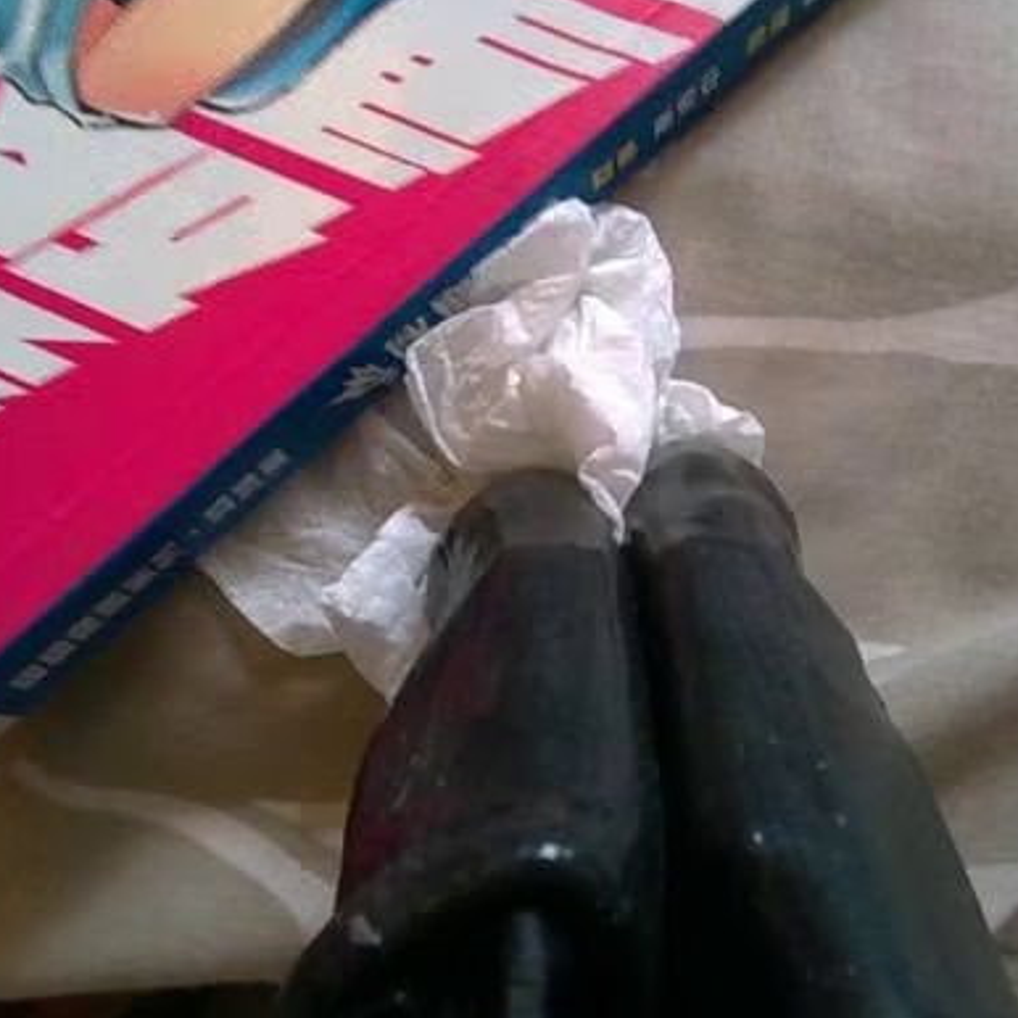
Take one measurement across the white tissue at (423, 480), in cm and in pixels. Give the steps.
Physical size ≈ 5.3 cm
Edges: (232, 602), (673, 322)
Apparent size = √((673 − 232)² + (602 − 322)²) = 522 px
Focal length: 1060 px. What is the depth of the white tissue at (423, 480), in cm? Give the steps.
Depth = focal length × physical size ÷ apparent size = 1060 × 5.3 ÷ 522 = 10.8 cm
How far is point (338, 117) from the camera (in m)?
0.102
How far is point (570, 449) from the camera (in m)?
0.102
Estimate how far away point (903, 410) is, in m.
0.107
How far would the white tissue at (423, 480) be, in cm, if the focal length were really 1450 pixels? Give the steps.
Depth = focal length × physical size ÷ apparent size = 1450 × 5.3 ÷ 522 = 14.7 cm
